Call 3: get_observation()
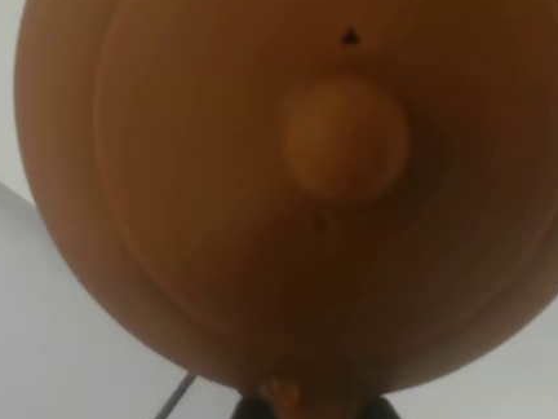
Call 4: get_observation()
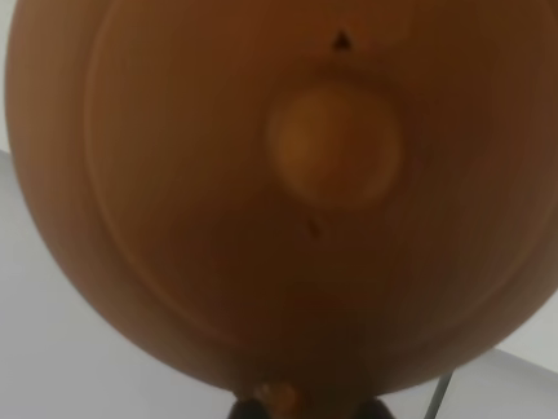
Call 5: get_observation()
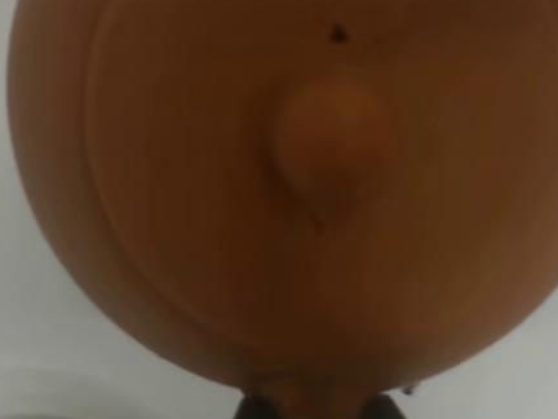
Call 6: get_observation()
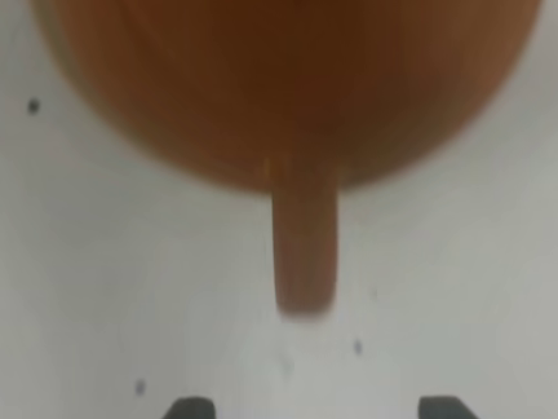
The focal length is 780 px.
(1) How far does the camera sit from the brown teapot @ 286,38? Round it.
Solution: approx. 0.19m
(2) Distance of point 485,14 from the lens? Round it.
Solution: approx. 0.19m
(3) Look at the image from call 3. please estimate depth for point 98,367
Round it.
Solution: approx. 0.34m
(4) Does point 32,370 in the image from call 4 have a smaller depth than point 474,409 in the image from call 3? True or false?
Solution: false
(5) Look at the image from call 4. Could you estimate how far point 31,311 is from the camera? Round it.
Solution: approx. 0.36m
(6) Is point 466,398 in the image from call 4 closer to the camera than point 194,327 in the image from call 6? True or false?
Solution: false
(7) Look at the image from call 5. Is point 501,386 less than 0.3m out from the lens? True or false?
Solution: true
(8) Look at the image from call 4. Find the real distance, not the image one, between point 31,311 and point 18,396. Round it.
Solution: approx. 0.04m
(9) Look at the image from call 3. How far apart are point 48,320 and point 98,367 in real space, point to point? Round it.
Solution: approx. 0.03m
